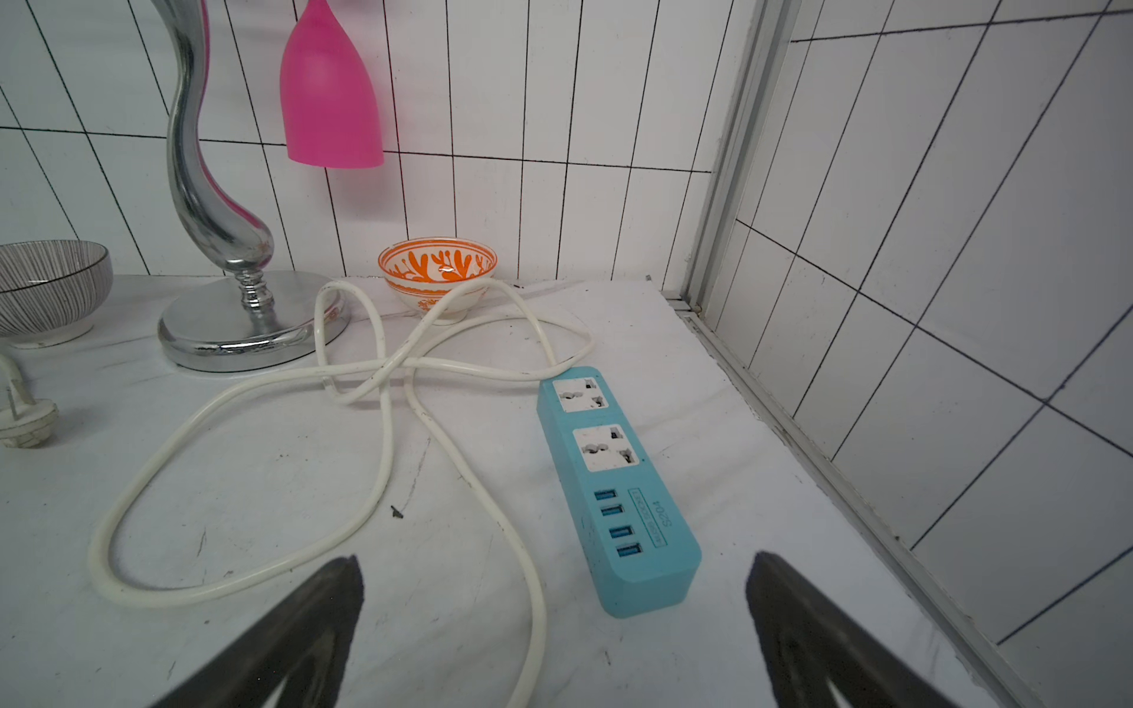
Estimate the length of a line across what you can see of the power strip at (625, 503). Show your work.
Actual span ≈ 15.7 cm
Opposite edges: (581, 367), (660, 607)
Span in the image = sqrt((660 - 581)^2 + (607 - 367)^2) = 253 px
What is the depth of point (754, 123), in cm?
39.9
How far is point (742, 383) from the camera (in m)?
0.426
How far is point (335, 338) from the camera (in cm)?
37.1
